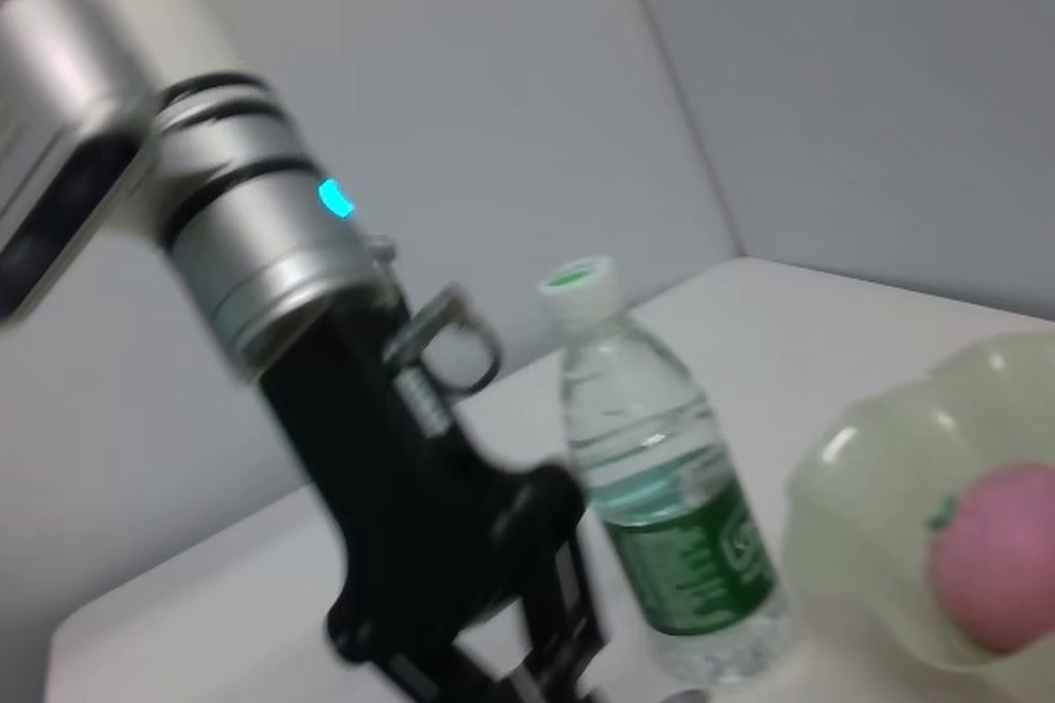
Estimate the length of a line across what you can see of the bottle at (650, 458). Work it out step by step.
Actual span ≈ 18.2 cm
Endpoints: (563, 267), (750, 674)
Apparent span = √((750 - 563)² + (674 - 267)²) = 448 px
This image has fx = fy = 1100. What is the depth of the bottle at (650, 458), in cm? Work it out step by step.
Distance from the camera = focal length · actual span / apparent span = 1100 · 18.2 / 448 = 44.7 cm
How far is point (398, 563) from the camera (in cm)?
32.0
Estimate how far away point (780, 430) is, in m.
0.623
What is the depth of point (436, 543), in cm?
31.4
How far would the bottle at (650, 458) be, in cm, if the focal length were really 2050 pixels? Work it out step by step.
Distance from the camera = focal length · actual span / apparent span = 2050 · 18.2 / 448 = 83.3 cm
